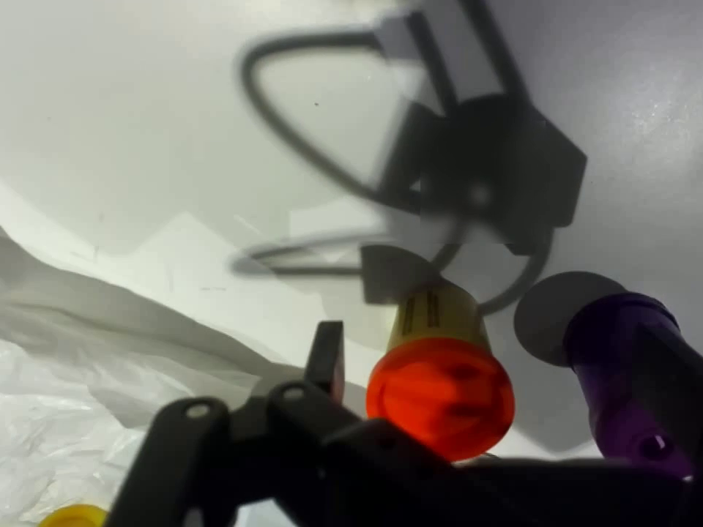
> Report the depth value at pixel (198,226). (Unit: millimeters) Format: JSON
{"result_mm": 228}
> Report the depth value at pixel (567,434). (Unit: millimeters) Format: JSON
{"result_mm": 256}
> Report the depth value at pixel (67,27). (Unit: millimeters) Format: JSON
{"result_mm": 195}
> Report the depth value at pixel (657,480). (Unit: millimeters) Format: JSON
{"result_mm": 89}
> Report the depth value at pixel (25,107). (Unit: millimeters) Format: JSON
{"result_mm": 212}
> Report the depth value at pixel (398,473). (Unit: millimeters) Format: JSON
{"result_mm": 84}
